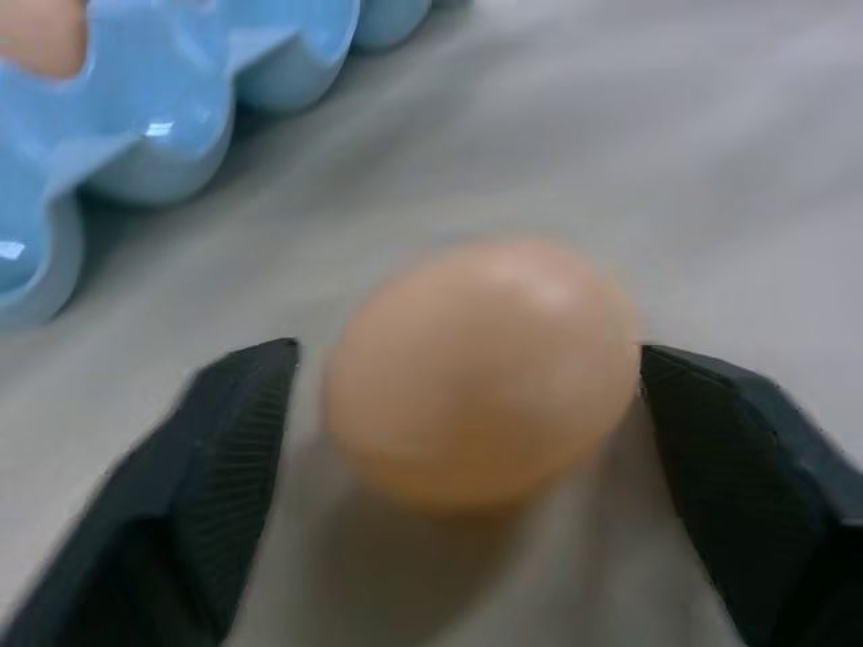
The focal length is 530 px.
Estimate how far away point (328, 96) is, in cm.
18.2
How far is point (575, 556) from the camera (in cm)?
8.2
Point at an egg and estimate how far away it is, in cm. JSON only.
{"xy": [480, 374], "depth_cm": 7.9}
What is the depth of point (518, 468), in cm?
7.9
